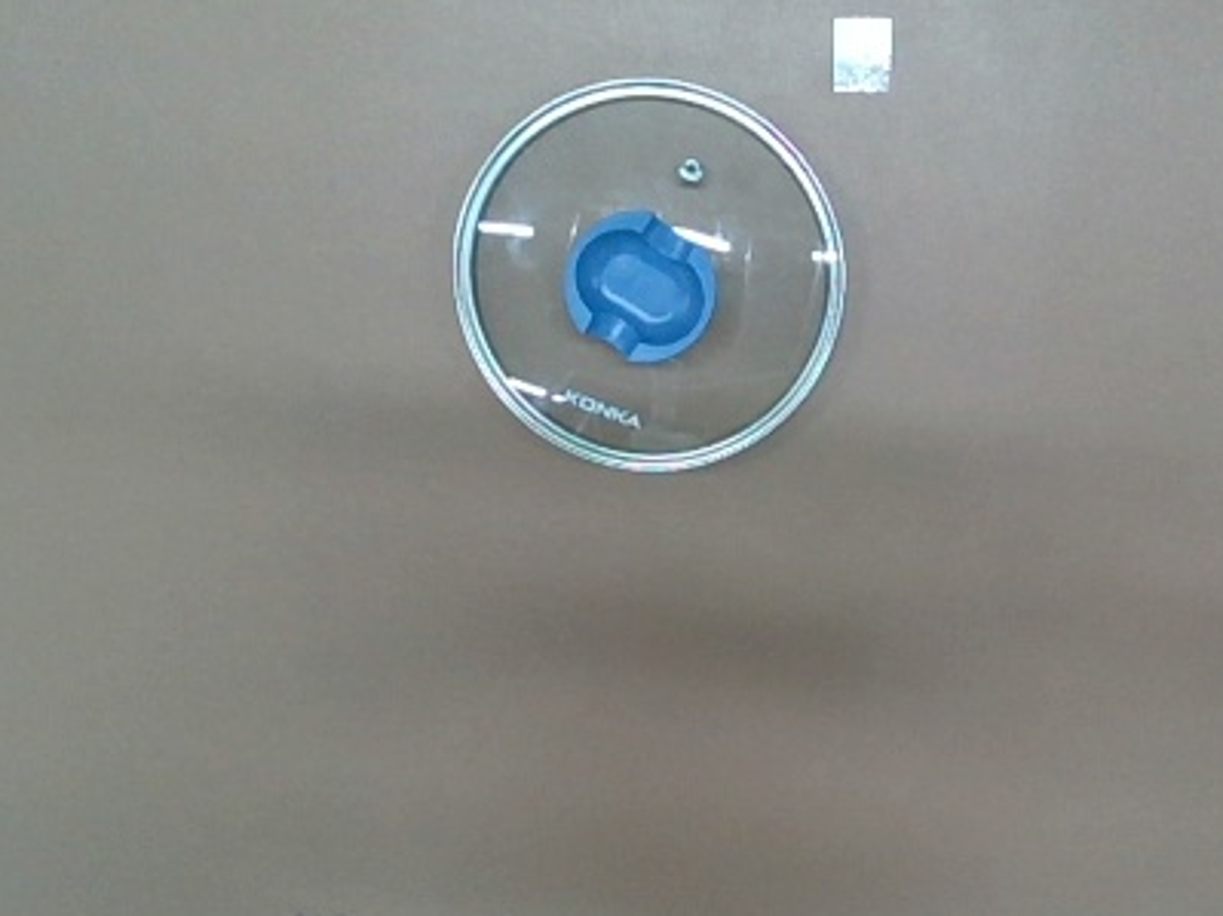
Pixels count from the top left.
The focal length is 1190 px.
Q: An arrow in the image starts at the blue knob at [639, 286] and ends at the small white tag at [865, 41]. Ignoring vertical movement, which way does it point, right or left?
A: Right.
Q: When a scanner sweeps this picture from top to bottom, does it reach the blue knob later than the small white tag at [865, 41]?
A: Yes.
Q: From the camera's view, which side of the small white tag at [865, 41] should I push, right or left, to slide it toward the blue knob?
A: Right.
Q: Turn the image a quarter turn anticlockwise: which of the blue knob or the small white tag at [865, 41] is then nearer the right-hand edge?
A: The blue knob.
